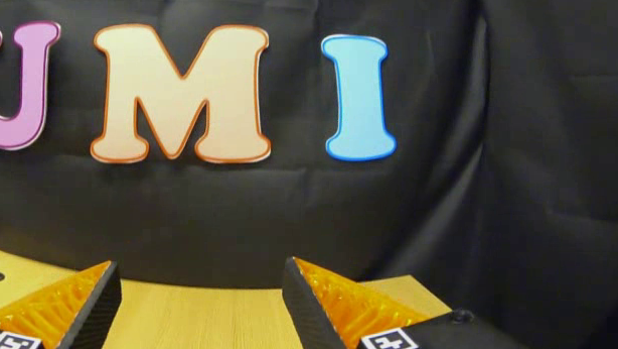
Q1. Can you tell how far the surface at (264, 212) is from the camera? (Unit: inches) No need to be exact. Tell me briefly.
A1. 27 inches from the camera.

Q2. Can you tell how far the surface at (467, 246) is from the camera? (Unit: inches) No need to be exact. Tell me briefly.
A2. 33 inches from the camera.

Q3. Can you tell how far the surface at (304, 253) is from the camera? (Unit: inches) No need to be exact. Tell me briefly.
A3. 29 inches from the camera.

Q4. Can you tell how far the surface at (5, 56) is from the camera? (Unit: inches) No need to be exact. Tell me briefly.
A4. 16 inches from the camera.

Q5. Can you tell how far the surface at (177, 324) is from the camera? (Unit: inches) No need to be exact. Tell me briefly.
A5. 20 inches from the camera.

